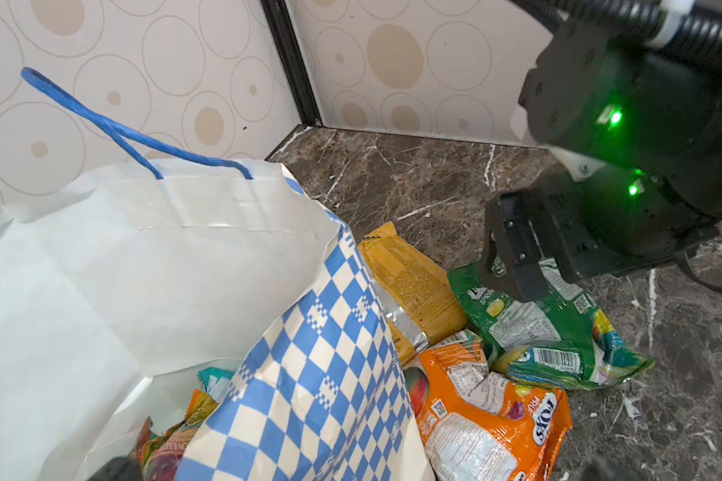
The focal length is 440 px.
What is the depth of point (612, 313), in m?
0.435
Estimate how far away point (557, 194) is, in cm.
27.6
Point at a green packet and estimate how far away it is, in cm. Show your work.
Position in the image: (554, 342)
Endpoints: (495, 371), (582, 288)
Span in the image = √((582 - 495)² + (371 - 288)²) = 120 px
Real span ≈ 10.4 cm
Depth = focal length · real span / span in the image = 440 · 10.4 / 120 = 38.1 cm
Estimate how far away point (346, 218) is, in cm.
63.1
